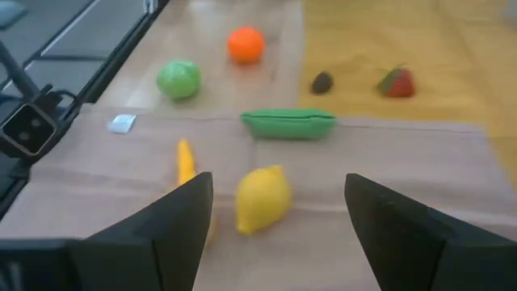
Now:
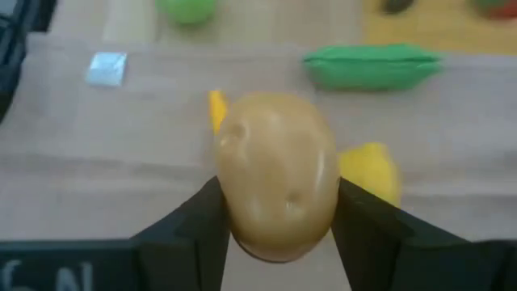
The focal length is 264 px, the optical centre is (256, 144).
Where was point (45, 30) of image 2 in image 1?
[94, 102]
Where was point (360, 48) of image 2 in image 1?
[279, 110]
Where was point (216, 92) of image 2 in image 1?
[185, 139]
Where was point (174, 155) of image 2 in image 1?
[147, 175]
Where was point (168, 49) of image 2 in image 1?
[163, 113]
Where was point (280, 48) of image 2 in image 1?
[235, 113]
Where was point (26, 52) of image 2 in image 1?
[78, 113]
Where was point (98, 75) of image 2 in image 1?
[115, 127]
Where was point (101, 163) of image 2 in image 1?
[99, 178]
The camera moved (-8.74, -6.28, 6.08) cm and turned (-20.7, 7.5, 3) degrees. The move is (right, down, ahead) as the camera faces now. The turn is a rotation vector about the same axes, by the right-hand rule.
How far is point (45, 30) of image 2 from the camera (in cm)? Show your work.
Match in image 1: (94, 102)
Lens distortion: small
Corrected for the turn = (94, 102) rotated by (20.7, -7.5, -3) degrees = (8, -6)
Parallax in x = 8 - 45 = -37 px
Pixels from centre = 8 - 256 = -248 px
Depth = (focal length × move right - pixels from centre × move ahead) / parallax = (264 × (-8.74) - (-248) × 6.08) / (-37) = (-2307.36 - (-1507.84)) / (-37) = -799.52 / (-37) = 21.6 cm
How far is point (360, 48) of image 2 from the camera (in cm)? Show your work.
Match in image 1: (279, 110)
Lens distortion: small
Corrected for the turn = (279, 110) rotated by (20.7, -7.5, -3) degrees = (240, 3)
Parallax in x = 240 - 360 = -120 px
Pixels from centre = 240 - 256 = -16 px
Depth = (focal length × move right - pixels from centre × move ahead) / parallax = (264 × (-8.74) - (-16) × 6.08) / (-120) = (-2307.36 - (-97.28)) / (-120) = -2210.08 / (-120) = 18.4 cm
